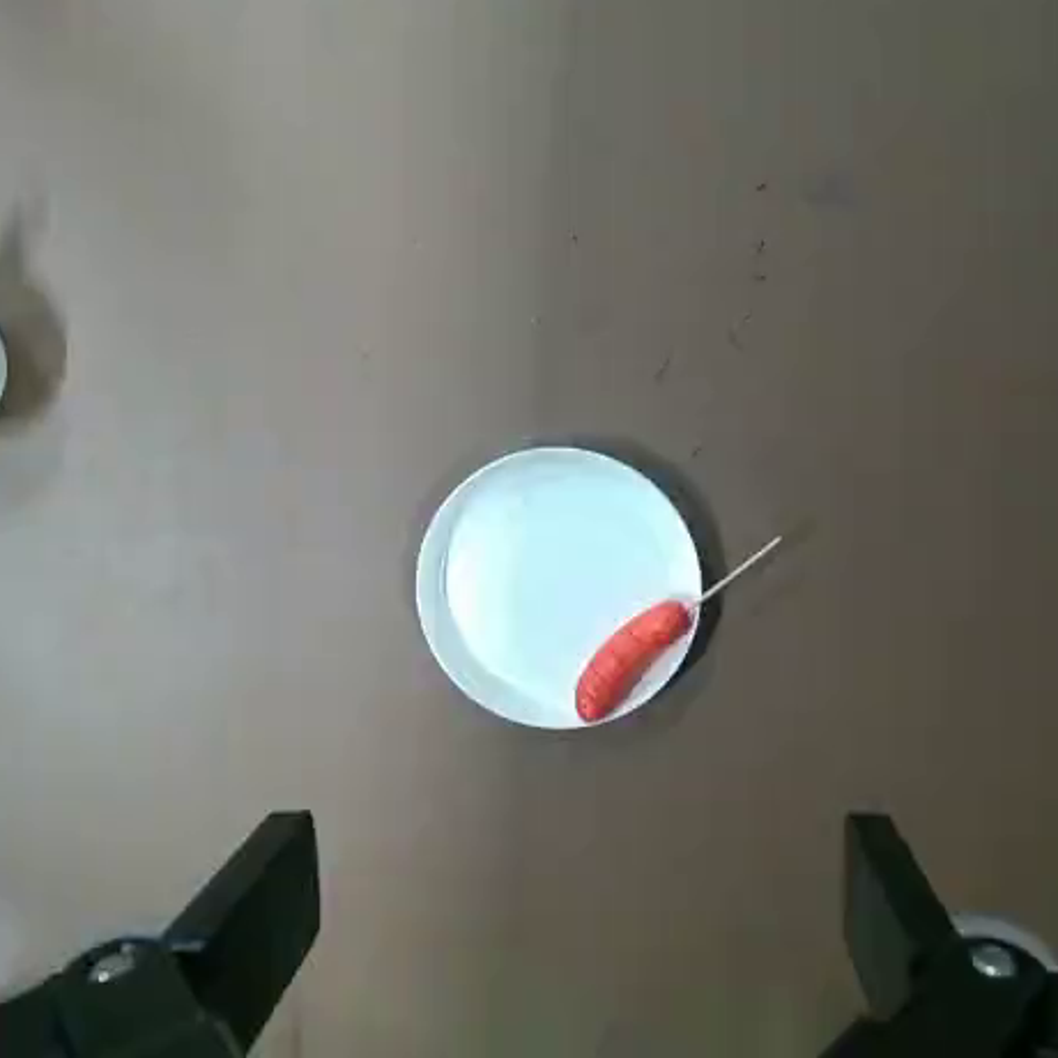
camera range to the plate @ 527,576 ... 58.7 cm
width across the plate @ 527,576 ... 18.6 cm
